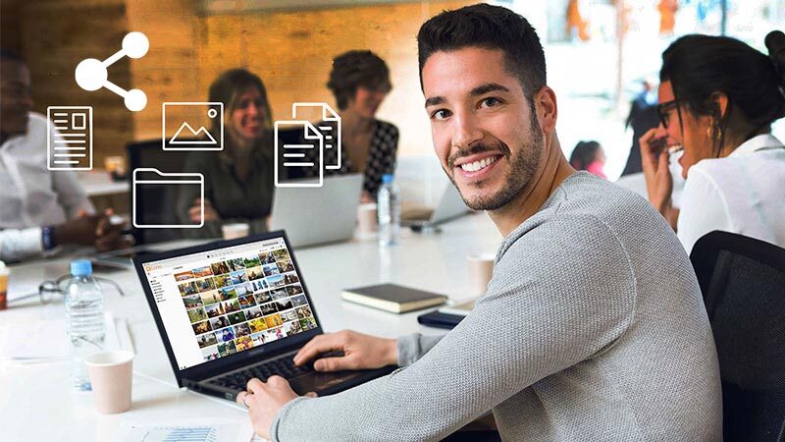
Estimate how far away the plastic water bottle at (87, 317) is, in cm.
164.8
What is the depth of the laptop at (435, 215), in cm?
347.1
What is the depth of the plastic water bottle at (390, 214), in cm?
319.8
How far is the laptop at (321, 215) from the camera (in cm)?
290.4
